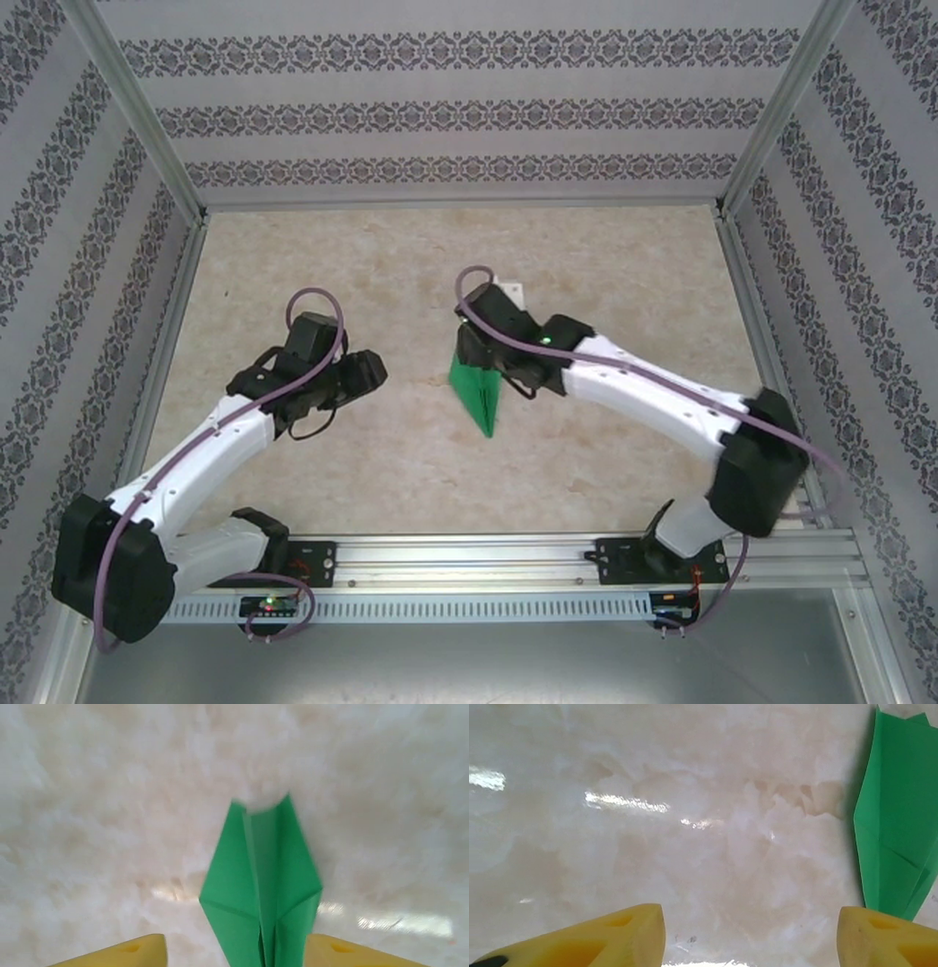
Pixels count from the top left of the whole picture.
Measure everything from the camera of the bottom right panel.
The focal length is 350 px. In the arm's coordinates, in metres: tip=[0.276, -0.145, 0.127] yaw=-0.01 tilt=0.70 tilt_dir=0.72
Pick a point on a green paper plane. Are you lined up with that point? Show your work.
Green paper plane: at (907, 818)
Spot straight below the gripper: (640, 854)
Gap right in the image ≈ 0.185 m
Gap up in the image ≈ 0.015 m
Image right, in the arm's axes = (cos(yaw), sin(yaw)) = (cos(-0.01), sin(-0.01)) = (1.000, -0.010)
Image up, in the arm's axes = (-sin(yaw), cos(yaw)) = (0.010, 1.000)
Move = gap right × image right + gap up × image up = 0.185 × (1.000, -0.010) + 0.015 × (0.010, 1.000) = (0.185, 0.013) m
Target = tip + move = (0.276, -0.145) + (0.185, 0.013) = (0.461, -0.132) m
Length of the move = √(0.185² + 0.013²) = 0.185 m
Lined up (within 0.02 m)? 0.185 ≥ 0.02, so no
